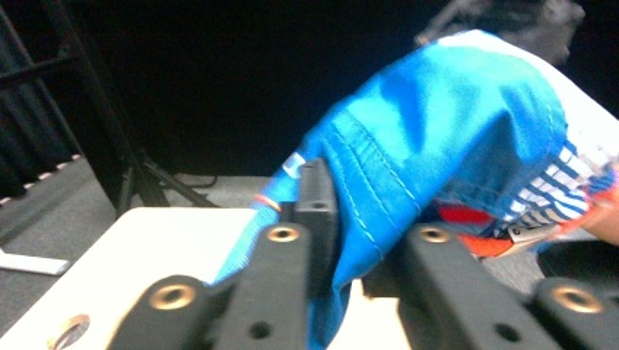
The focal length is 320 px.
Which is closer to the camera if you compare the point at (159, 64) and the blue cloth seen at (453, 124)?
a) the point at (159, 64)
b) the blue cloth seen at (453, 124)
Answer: b
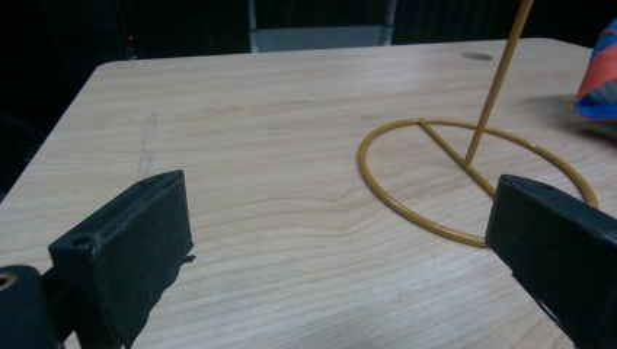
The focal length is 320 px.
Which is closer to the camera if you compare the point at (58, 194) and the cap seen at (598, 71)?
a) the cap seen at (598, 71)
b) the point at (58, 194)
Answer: b
